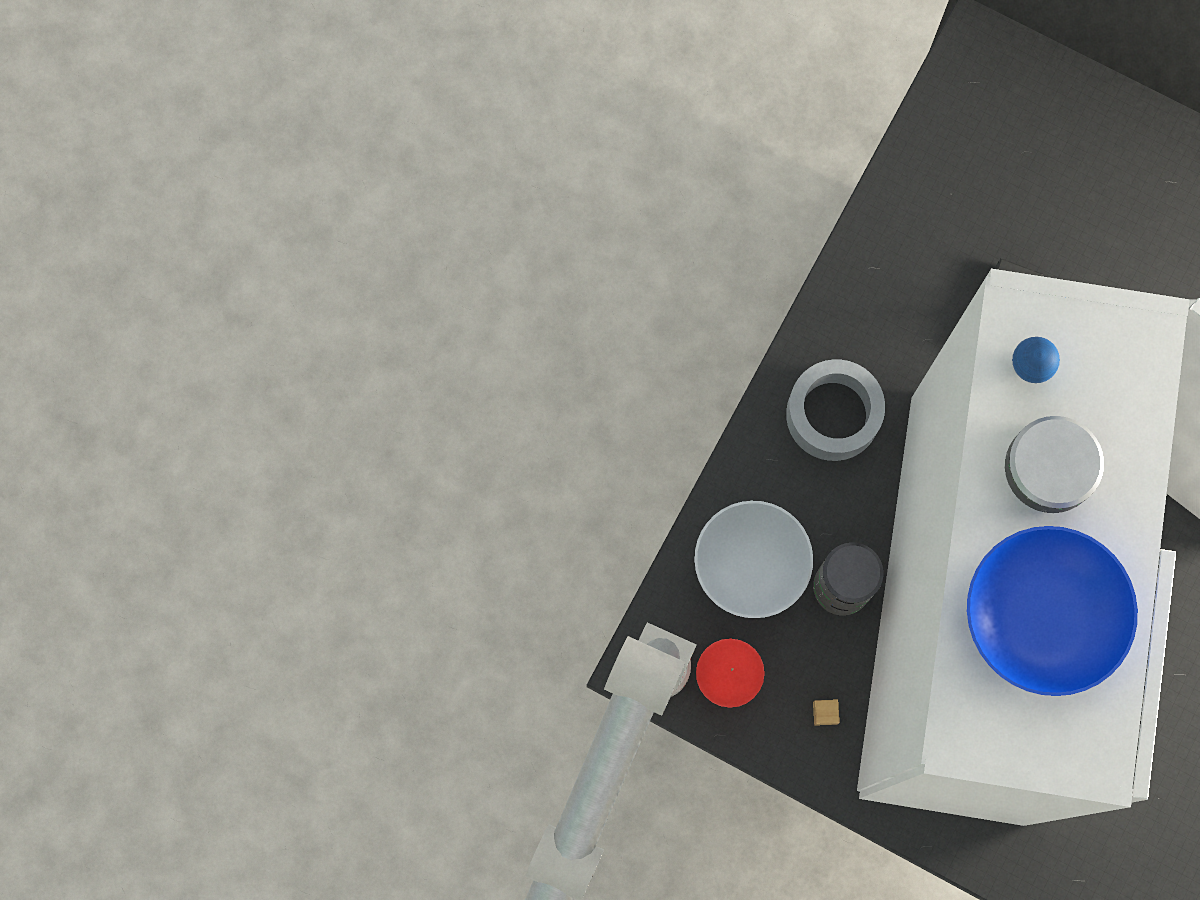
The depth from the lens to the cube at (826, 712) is 8.3 ft.
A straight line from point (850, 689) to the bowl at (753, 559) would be 0.6 ft long.
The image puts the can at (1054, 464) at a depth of 6.7 ft.
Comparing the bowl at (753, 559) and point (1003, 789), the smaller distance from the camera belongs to point (1003, 789).
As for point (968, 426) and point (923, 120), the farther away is point (923, 120).
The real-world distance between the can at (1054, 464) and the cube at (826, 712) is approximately 1.9 ft.
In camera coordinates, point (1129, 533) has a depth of 6.7 ft.
